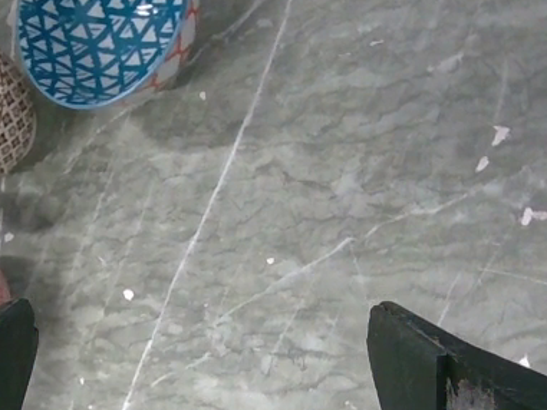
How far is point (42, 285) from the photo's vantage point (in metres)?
0.372

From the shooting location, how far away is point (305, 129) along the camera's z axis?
1.034 ft

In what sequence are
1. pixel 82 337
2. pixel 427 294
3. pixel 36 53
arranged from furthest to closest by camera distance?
1. pixel 82 337
2. pixel 36 53
3. pixel 427 294

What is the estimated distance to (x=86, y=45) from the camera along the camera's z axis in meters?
0.353

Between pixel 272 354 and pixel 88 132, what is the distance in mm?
190

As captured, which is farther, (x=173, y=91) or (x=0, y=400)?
(x=173, y=91)

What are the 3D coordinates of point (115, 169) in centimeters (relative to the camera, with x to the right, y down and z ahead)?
(-10.2, -2.3, 35.9)

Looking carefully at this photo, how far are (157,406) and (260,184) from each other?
0.487ft

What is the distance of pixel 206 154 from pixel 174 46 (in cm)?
6.9

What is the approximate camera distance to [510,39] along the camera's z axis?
0.929ft

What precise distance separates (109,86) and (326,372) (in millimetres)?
210

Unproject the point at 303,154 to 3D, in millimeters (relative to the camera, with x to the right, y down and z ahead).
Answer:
(16, -27, 314)

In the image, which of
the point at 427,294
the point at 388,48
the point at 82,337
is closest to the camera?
the point at 427,294

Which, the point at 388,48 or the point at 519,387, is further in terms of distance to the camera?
the point at 388,48

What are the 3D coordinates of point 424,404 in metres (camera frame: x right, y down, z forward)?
(0.030, 0.040, 0.113)

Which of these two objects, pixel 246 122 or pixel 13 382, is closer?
pixel 13 382

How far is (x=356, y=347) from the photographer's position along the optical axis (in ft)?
0.960

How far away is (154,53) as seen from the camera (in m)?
0.344

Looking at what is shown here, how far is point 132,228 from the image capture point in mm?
350

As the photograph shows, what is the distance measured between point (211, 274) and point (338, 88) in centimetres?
12.5

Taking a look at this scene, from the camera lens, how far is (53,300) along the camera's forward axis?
36.8 cm

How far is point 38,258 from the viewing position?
376 millimetres

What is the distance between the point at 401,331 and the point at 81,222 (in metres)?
0.285
